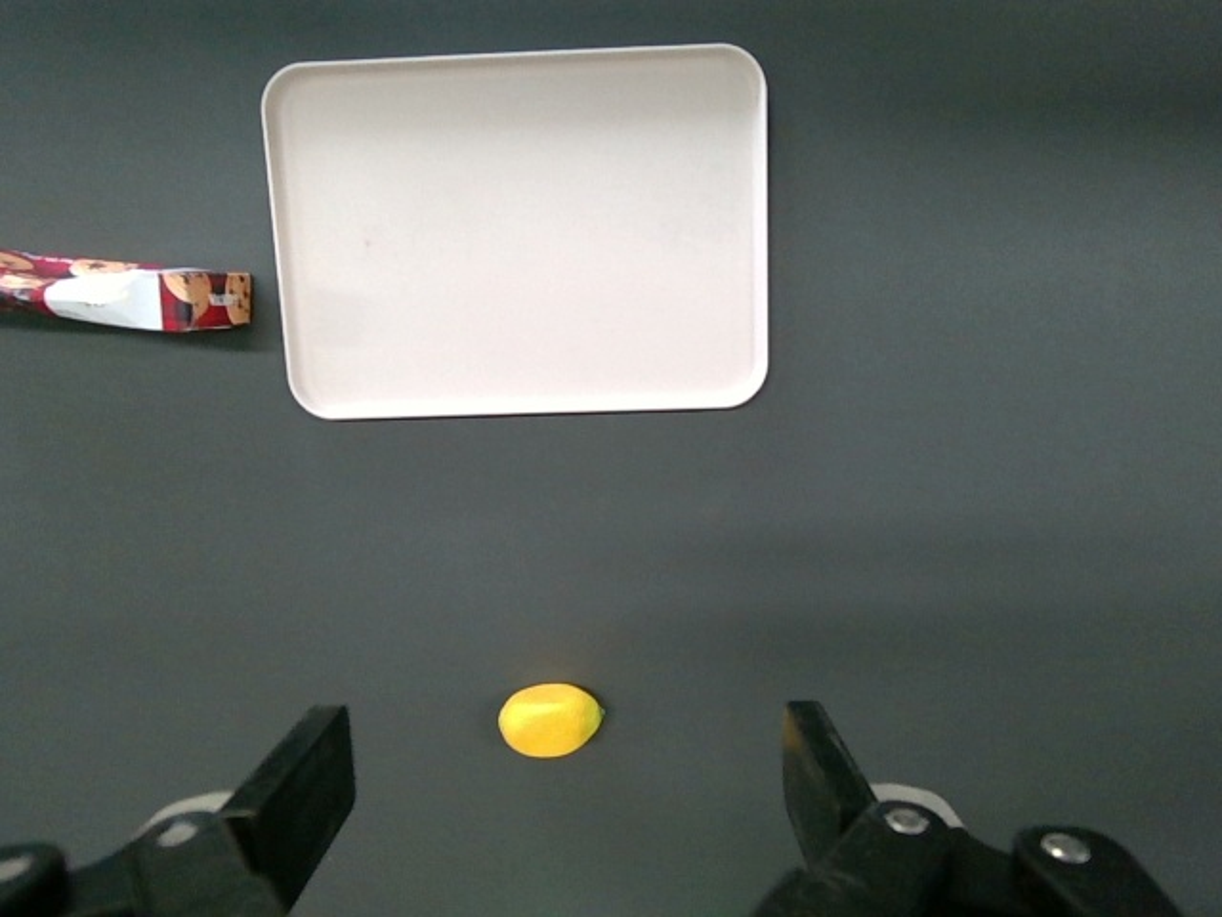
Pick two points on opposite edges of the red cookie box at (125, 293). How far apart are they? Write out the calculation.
True size ≈ 4.6 cm
Edge pixels: (122, 327), (128, 264)
Apparent size = √((128 − 122)² + (327 − 264)²) = 63 px
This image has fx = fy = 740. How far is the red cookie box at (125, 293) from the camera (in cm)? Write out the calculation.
Distance from the camera = focal length × true size / apparent size = 740 × 4.6 / 63 = 54.0 cm
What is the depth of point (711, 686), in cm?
62.8
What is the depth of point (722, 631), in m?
0.619
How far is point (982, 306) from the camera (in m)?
0.567
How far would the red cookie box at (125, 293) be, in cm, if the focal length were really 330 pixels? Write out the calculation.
Distance from the camera = focal length × true size / apparent size = 330 × 4.6 / 63 = 24.1 cm
